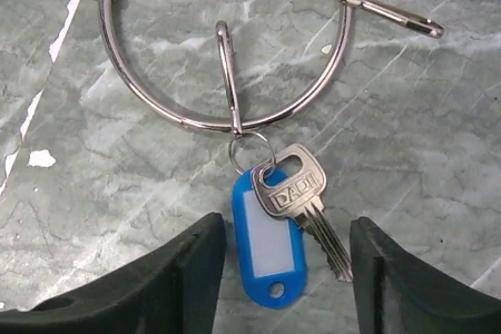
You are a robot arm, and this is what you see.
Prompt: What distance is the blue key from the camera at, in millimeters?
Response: 151

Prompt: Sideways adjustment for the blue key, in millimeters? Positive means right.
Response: -9

